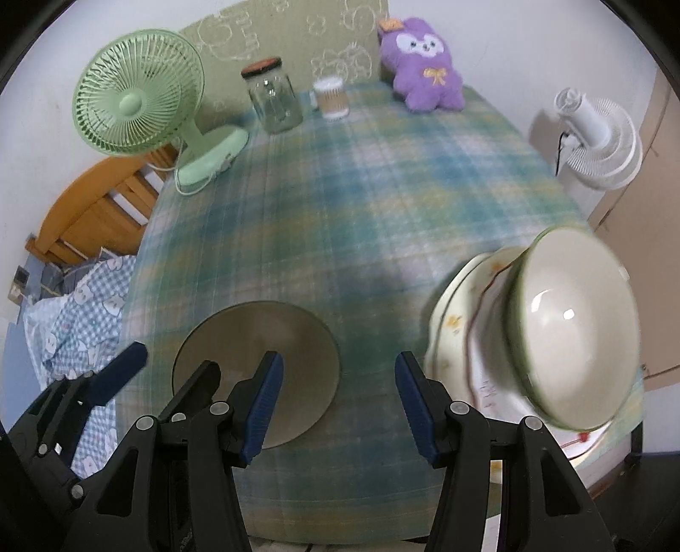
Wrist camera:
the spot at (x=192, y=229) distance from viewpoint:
13.4 in.
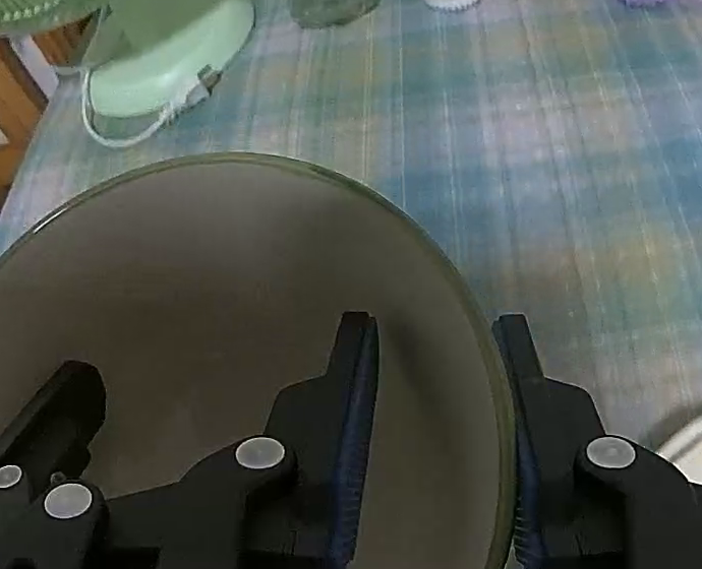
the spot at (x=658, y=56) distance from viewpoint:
15.0 in.
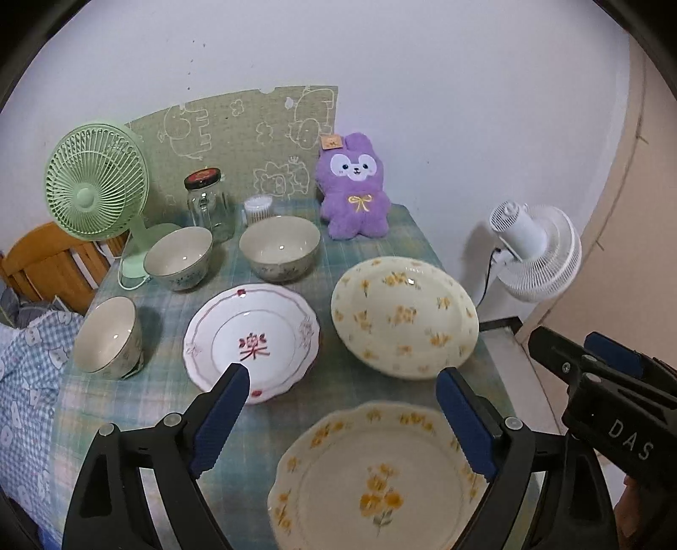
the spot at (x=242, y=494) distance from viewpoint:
7.7 in.
